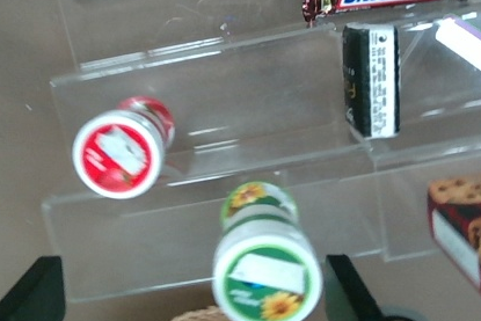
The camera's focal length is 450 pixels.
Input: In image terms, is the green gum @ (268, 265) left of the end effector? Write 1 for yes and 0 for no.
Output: 0
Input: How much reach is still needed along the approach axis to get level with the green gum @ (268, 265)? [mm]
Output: 62 millimetres
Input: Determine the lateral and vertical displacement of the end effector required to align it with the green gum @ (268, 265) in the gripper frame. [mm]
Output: right 31 millimetres, down 34 millimetres
